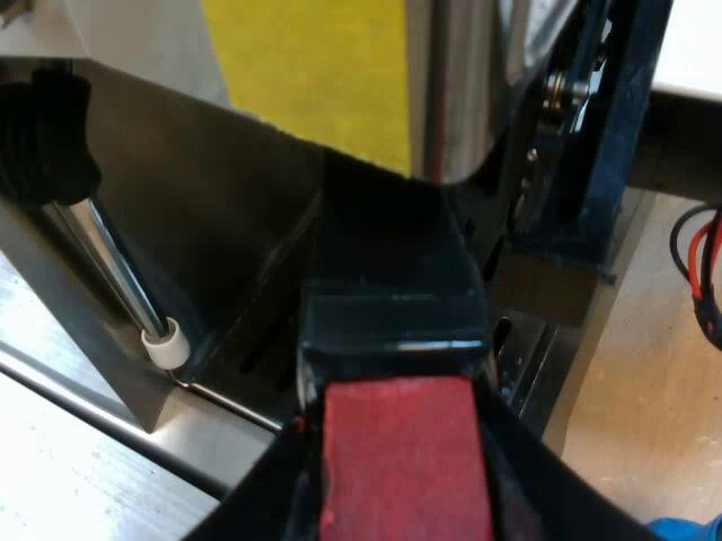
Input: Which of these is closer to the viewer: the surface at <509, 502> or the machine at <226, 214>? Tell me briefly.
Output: The surface at <509, 502> is closer.
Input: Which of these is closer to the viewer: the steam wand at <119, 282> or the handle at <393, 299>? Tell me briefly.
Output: The handle is closer.
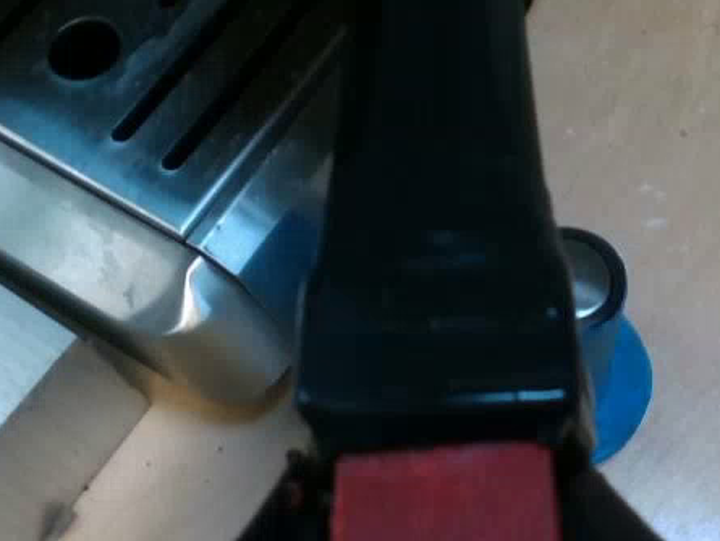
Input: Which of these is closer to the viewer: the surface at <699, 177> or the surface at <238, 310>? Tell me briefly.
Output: The surface at <238, 310> is closer.
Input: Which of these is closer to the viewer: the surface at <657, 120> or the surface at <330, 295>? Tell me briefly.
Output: The surface at <330, 295> is closer.
